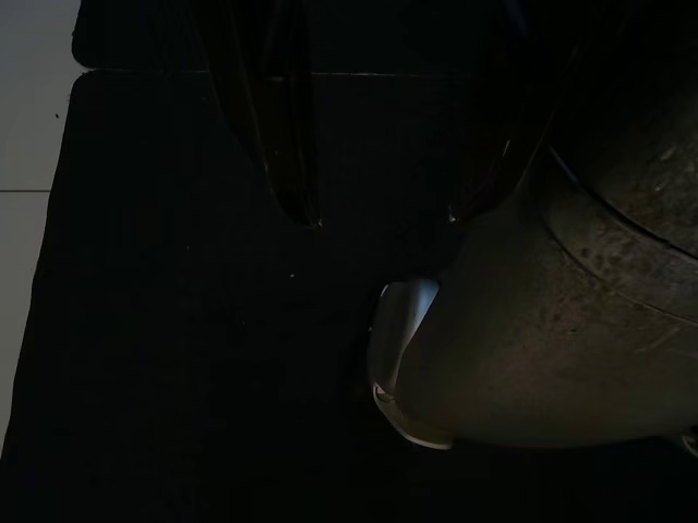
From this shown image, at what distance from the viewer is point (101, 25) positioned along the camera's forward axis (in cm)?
51.5

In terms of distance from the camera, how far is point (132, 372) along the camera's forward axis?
0.421 m

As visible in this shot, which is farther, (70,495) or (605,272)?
(70,495)

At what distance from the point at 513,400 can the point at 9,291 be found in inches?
19.95

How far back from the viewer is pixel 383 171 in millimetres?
473

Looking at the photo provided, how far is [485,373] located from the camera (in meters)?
0.127

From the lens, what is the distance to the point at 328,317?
43.6cm

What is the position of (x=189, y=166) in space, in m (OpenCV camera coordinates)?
(-0.176, -0.113, 0.473)

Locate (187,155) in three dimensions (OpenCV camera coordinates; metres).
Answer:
(-0.179, -0.126, 0.476)

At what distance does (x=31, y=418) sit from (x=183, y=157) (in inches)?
11.80

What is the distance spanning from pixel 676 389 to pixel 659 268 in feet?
0.118

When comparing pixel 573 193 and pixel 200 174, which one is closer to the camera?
pixel 573 193

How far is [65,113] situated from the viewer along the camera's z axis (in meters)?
0.492

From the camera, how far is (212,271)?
443mm

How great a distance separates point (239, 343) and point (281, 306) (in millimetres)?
55

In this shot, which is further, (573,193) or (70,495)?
(70,495)

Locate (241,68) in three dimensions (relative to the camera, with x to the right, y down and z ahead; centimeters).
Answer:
(-1.6, -3.0, 6.5)

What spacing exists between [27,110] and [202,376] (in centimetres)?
36.9

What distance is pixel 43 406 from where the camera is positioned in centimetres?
41.1

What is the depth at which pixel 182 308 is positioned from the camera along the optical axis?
436 mm

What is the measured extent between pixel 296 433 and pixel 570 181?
0.378m
